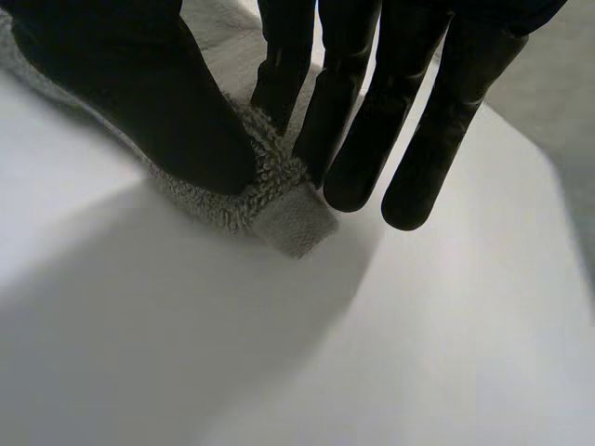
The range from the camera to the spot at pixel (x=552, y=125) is 55.4 cm.
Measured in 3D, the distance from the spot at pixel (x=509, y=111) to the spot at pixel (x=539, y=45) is 9.6 cm.
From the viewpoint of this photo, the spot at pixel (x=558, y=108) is 54.0 cm away.
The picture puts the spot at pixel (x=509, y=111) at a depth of 56.9 cm.
